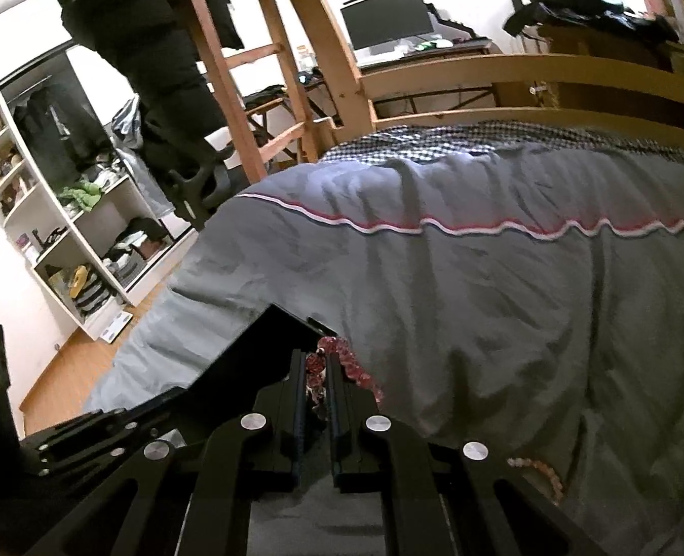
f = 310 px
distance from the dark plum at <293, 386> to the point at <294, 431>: not visible
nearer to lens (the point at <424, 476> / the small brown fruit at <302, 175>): can't see any small brown fruit
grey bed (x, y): <495, 304>
